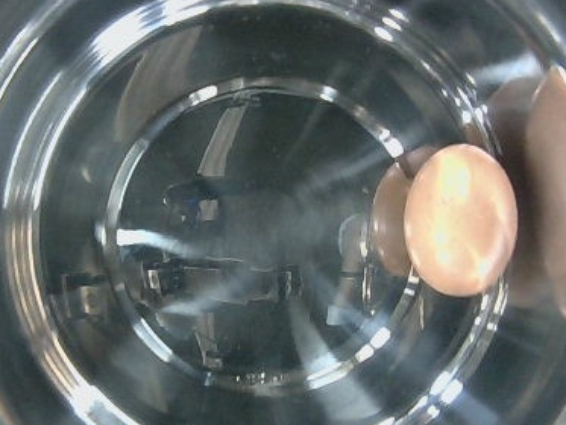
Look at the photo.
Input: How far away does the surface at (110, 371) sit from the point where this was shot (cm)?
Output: 27.3
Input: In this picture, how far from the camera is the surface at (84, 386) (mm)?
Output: 263
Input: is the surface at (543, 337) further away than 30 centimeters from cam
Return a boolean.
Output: False
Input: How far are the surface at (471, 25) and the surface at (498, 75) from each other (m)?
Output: 0.023
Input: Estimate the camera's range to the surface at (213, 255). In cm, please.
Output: 29.2
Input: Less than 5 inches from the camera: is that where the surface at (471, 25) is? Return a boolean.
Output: False
